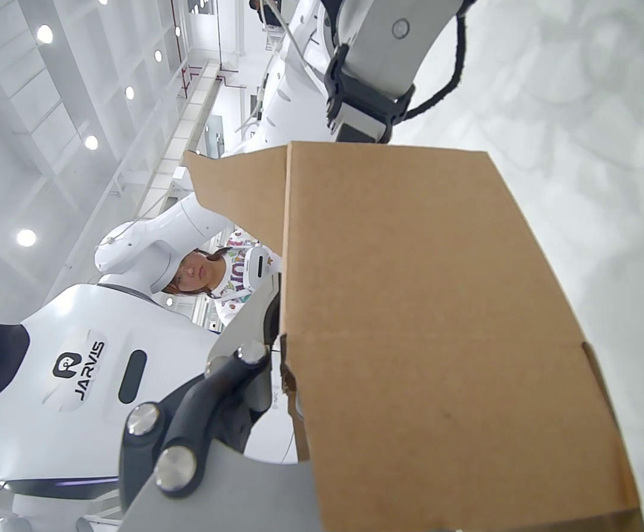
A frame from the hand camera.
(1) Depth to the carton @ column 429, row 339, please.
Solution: Close to 6.9 centimeters.
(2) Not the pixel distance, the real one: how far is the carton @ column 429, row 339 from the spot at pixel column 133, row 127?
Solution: Around 677.8 centimeters.
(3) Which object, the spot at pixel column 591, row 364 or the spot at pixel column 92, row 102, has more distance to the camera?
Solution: I'd go with the spot at pixel column 92, row 102.
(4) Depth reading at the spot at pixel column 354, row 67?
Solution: 14.9 centimeters.
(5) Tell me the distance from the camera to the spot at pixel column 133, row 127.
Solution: That's 509.6 centimeters.
